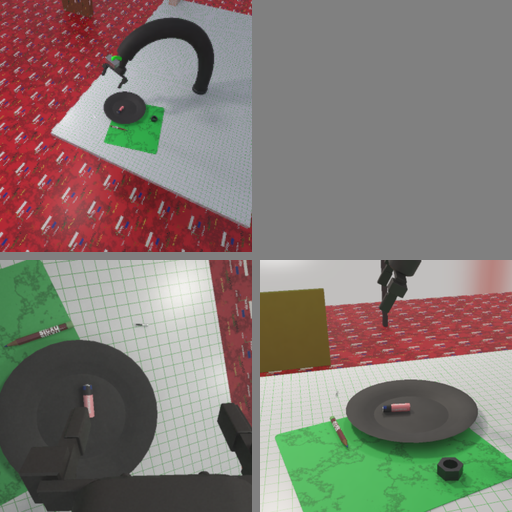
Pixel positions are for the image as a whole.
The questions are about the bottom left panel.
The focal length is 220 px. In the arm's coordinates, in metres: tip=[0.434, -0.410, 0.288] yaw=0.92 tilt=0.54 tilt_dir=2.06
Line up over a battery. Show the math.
Battery: at (88, 398)
Where the gripper would land: (114, 386)
Offset right in the picture ≈ -0.043 m
Offset up in the picture ≈ -0.015 m
Picture right, in the arm's axes = (cos(yaw), sin(yaw)) = (cos(0.92), sin(0.92)) = (0.606, 0.796)
Picture up, in the arm's axes = (-sin(yaw), cos(yaw)) = (-0.796, 0.606)
Move = offset right × picture right + offset up × picture up = -0.043 × (0.606, 0.796) + (-0.015) × (-0.796, 0.606) = (-0.014, -0.043) m
Goal = tip + move = (0.434, -0.410) + (-0.014, -0.043) = (0.420, -0.453) m
Distance to move = √((-0.014)² + (-0.043)²) = 0.045 m
Lined up before the move (within 0.02 m)? 0.045 ≥ 0.02, so no
